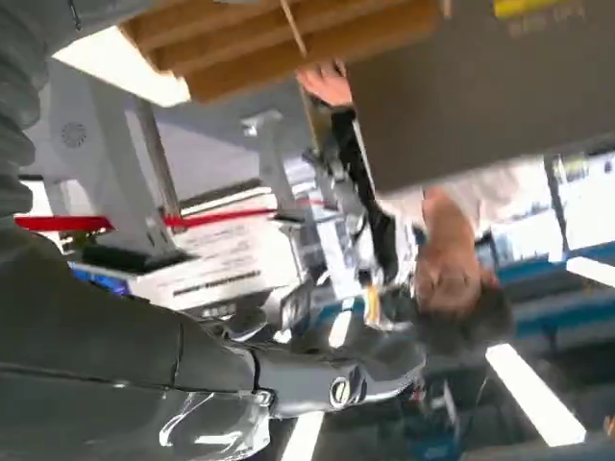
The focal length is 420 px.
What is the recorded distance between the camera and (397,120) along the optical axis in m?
0.361

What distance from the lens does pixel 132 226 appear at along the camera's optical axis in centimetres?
140.1

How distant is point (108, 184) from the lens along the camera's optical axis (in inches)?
54.99

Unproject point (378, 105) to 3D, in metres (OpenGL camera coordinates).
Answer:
(0.062, 0.110, -0.363)

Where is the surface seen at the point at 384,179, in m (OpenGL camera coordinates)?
(0.068, 0.045, -0.366)

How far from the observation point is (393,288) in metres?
2.178

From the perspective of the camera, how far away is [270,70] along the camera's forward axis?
301mm

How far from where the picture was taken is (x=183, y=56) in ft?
0.929

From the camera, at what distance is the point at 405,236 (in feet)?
7.133

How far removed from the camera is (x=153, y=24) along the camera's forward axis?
0.264 metres

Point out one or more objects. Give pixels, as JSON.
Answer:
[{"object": "seated person", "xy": [449, 279]}]
